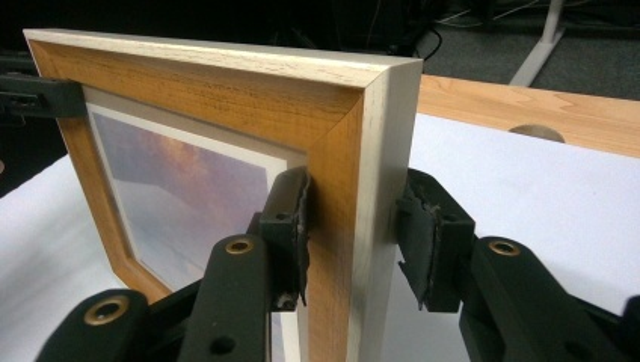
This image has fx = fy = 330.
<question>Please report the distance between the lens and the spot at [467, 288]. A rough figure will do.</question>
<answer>7 centimetres</answer>
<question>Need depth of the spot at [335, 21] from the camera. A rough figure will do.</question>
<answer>146 centimetres</answer>
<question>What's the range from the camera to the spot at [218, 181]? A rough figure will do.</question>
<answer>16 centimetres</answer>
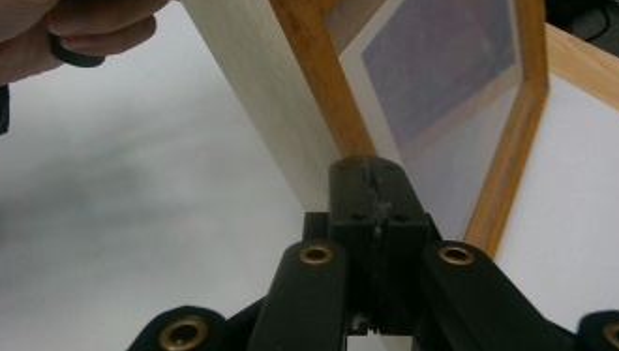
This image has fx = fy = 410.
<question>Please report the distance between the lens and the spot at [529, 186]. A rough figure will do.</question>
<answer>27 centimetres</answer>
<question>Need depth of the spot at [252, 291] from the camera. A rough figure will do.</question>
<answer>23 centimetres</answer>
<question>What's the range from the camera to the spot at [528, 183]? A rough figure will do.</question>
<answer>27 centimetres</answer>
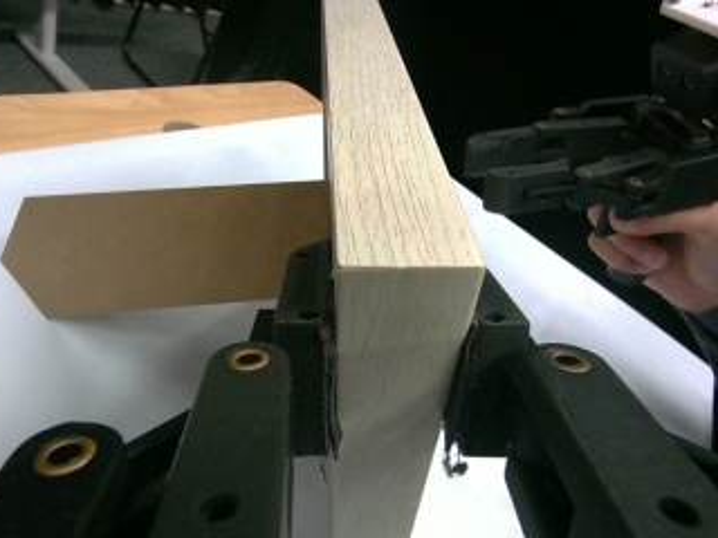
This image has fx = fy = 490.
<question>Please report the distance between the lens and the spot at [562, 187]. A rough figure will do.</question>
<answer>25 centimetres</answer>
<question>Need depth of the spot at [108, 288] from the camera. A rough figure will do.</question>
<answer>24 centimetres</answer>
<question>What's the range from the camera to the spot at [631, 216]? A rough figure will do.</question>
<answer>25 centimetres</answer>
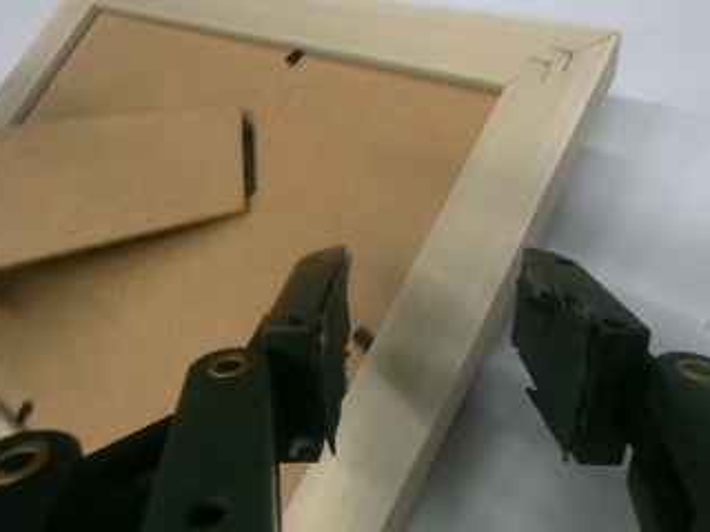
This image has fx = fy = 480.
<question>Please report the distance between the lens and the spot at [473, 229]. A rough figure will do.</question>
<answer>12 centimetres</answer>
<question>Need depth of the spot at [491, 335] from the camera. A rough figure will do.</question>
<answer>11 centimetres</answer>
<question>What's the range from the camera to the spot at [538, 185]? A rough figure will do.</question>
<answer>11 centimetres</answer>
